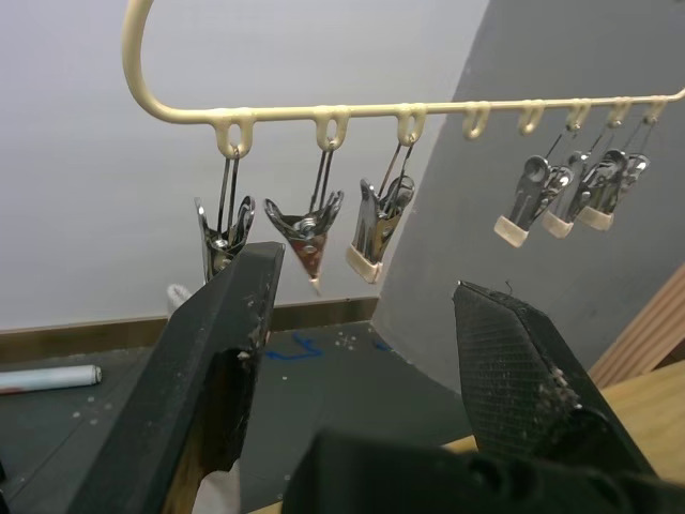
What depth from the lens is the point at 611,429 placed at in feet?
0.205

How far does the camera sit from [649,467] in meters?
0.061

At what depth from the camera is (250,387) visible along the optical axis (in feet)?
0.224

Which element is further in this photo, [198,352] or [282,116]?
[282,116]

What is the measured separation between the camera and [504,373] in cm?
7.8

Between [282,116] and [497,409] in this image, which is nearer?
[497,409]

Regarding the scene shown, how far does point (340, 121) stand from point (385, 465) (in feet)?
0.438

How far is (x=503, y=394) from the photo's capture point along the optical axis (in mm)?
77

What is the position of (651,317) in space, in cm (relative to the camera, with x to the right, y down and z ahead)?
(55.2, 10.8, 73.4)

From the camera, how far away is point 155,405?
62mm

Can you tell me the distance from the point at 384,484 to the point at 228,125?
119 millimetres

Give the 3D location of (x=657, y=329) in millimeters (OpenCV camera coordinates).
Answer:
(558, 128, 726)

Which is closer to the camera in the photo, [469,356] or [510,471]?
[510,471]

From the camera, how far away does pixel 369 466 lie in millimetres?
51

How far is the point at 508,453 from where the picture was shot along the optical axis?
72 mm

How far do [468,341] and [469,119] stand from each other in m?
0.131
